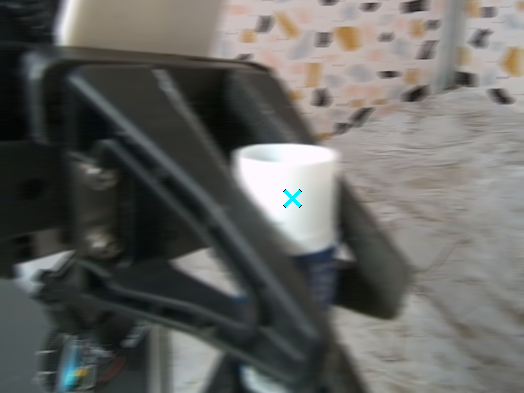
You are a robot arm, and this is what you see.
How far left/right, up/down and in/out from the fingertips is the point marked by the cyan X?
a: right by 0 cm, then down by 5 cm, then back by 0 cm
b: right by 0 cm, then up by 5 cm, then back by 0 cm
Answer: b
